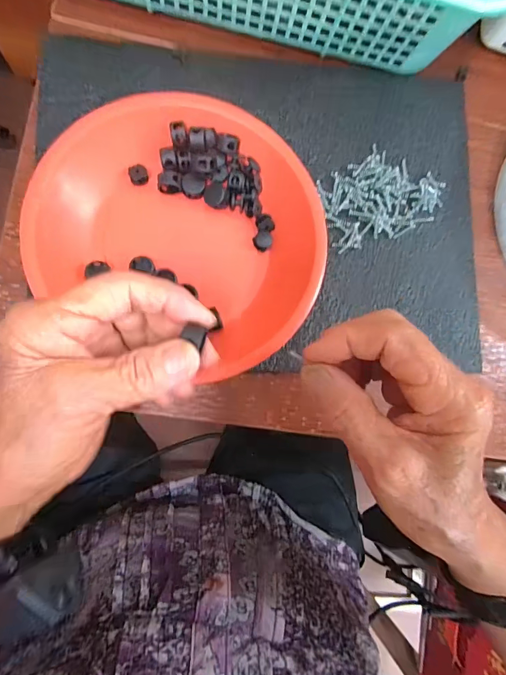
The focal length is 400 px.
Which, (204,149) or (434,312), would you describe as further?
(434,312)

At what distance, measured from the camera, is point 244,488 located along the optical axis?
16.20 inches

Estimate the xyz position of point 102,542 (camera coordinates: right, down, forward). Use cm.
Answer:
(-12.4, 17.0, 33.0)

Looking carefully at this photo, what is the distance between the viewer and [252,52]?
0.326m

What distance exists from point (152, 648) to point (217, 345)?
7.26 inches

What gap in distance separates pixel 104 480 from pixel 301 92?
1.323ft

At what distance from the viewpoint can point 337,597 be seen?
333 millimetres

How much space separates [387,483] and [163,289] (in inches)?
5.17

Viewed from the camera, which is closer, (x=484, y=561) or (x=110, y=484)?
(x=484, y=561)

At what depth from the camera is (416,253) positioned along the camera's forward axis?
323mm

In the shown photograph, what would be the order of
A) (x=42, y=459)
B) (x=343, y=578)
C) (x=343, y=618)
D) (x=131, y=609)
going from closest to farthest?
(x=42, y=459), (x=131, y=609), (x=343, y=618), (x=343, y=578)

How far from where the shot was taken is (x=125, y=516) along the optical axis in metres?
0.347

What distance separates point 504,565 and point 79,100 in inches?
15.31

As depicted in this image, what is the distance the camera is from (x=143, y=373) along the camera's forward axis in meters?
0.179

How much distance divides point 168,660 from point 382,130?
39.8 centimetres

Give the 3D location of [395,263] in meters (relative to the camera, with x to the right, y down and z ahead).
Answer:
(0.113, -0.059, 0.319)

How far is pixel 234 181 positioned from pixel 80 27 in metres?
0.178

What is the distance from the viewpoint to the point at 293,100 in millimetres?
323

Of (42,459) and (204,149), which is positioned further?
(204,149)

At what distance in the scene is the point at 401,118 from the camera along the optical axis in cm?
33.5

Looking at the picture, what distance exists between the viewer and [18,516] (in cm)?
18.9

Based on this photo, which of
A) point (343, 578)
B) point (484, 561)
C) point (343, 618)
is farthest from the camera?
point (343, 578)

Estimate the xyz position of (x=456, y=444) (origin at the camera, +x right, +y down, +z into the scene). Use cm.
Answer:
(8.3, 4.4, 16.4)
